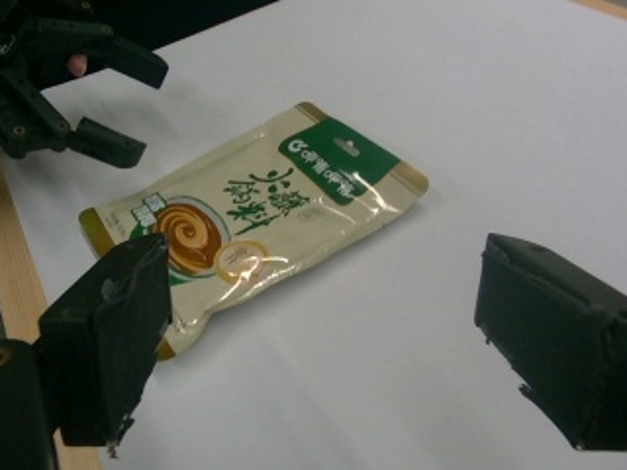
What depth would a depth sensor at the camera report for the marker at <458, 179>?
I can't tell, because I don't see any marker.
Does this frame include the pouch? (yes/no)
Yes.
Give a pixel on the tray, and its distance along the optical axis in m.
I can't tell, because I don't see any tray.
